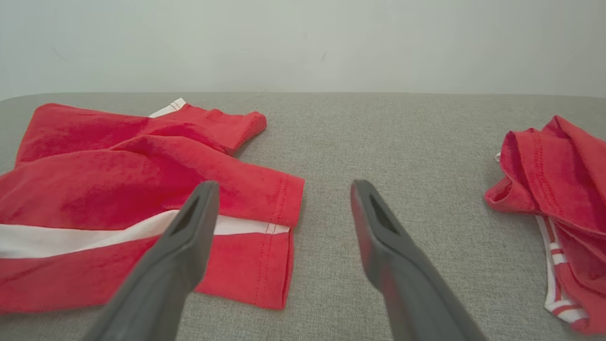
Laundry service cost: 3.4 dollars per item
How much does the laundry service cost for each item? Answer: 3.4 dollars
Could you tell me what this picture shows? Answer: Two open gripper fingers reach over a grey surface with red and white cloth items lying to the left and right.
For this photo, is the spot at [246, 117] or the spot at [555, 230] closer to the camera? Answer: I'd say the spot at [555, 230].
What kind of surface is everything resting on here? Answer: Everything rests on a flat, grey surface that looks like fabric, with a pale backdrop behind it.
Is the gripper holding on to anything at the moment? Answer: No, it's holding nothing.
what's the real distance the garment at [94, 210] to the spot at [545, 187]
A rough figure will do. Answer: Roughly 310 mm in a straight line.
